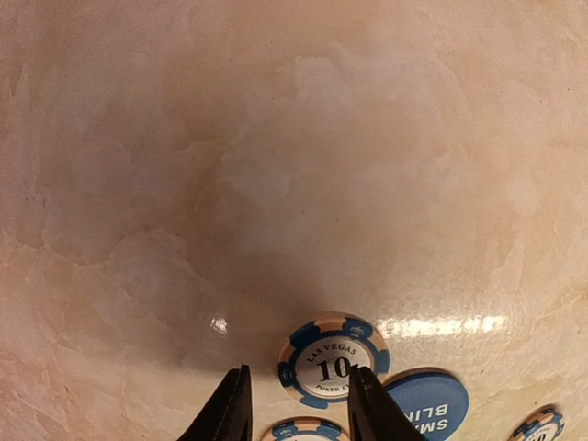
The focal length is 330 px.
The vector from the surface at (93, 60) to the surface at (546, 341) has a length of 0.216m.
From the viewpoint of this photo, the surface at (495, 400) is 0.113m away.
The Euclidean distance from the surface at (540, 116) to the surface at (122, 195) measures 0.152m.
